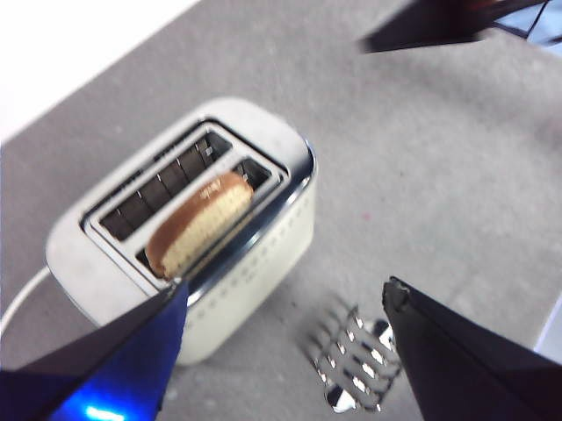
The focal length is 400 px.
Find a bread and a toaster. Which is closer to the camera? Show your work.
Bread: at (200, 224), depth ≈ 32.9 cm
Toaster: at (255, 254), depth ≈ 36.3 cm
Compare the depths: 32.9 < 36.3
Closer: bread
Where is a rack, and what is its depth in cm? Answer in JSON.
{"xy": [356, 368], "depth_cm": 46.1}
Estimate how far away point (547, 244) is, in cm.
52.6
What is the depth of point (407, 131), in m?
0.624
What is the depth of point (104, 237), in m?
0.355
